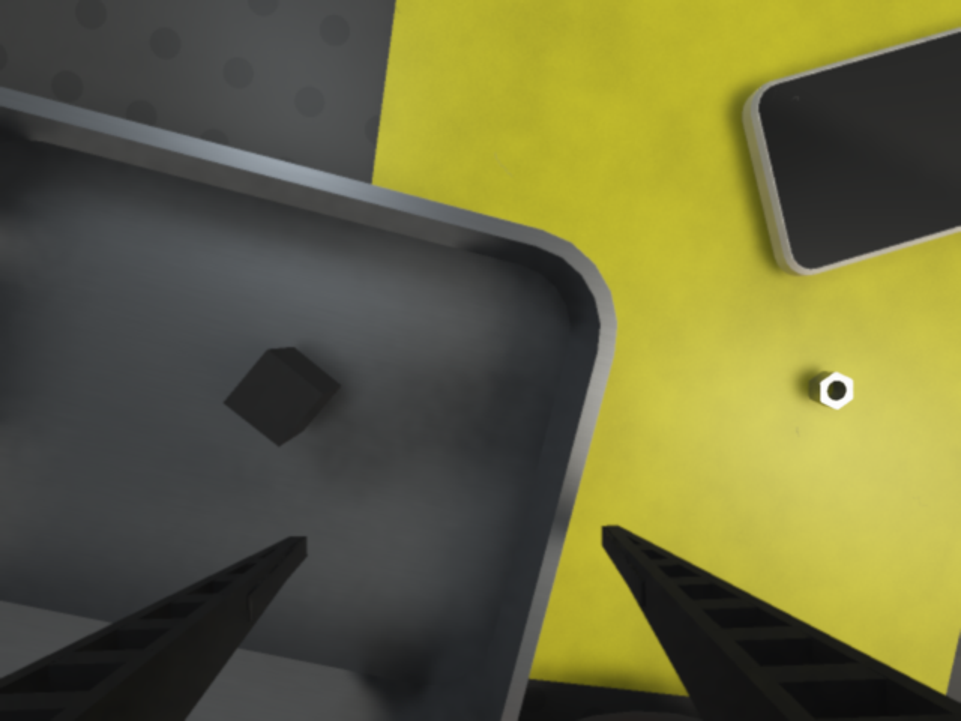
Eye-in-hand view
Input: To grab the nut seen at (x=838, y=392), do I steer left or right?
Output: Right
Input: up or down in the picture so the gripper points at the tray seen at (x=373, y=479)
Output: Up
Input: How far is the block seen at (x=281, y=394) displaced sideways from the gripper fingers?
Output: Left: 5.8 centimetres
